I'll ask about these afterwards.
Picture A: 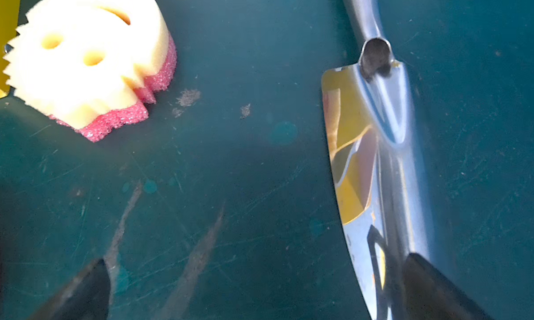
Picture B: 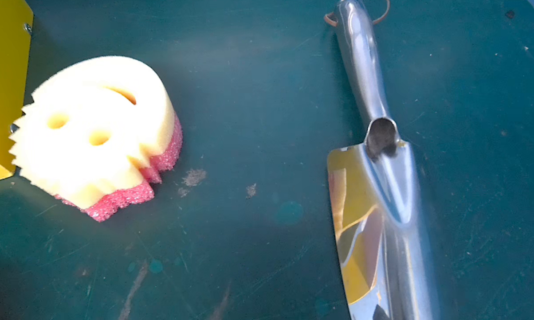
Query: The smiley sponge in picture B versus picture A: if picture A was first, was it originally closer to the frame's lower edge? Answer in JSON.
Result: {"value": "no"}
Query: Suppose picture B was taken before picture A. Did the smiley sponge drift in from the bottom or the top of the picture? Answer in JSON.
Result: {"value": "the bottom"}
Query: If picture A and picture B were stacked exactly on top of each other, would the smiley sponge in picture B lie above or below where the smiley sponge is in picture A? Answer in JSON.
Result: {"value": "below"}
